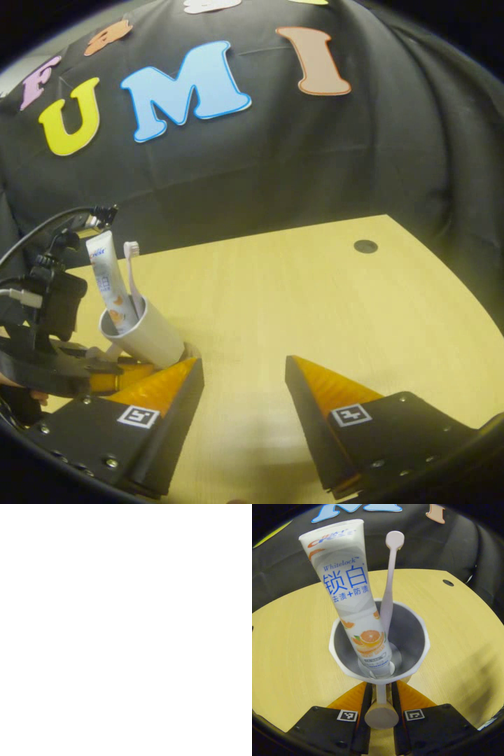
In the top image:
Q1. What depth does the camera see the tabletop seen at (330, 308) at? Roughly is fine.
A1. 32 centimetres

Q2. What depth does the camera see the surface at (411, 359) at? Roughly is fine.
A2. 20 centimetres

Q3. What depth does the camera see the surface at (436, 313) at? Roughly is fine.
A3. 25 centimetres

Q4. What depth does the camera see the surface at (281, 208) at? Roughly is fine.
A4. 60 centimetres

Q5. What depth does the camera see the surface at (161, 339) at? Roughly is fine.
A5. 23 centimetres

Q6. What depth does the camera see the surface at (118, 162) at? Roughly is fine.
A6. 56 centimetres

Q7. What's the depth of the surface at (365, 242) in this frame? Roughly is fine.
A7. 47 centimetres

Q8. What distance is the surface at (355, 372) from the camera at? Roughly is fine.
A8. 22 centimetres

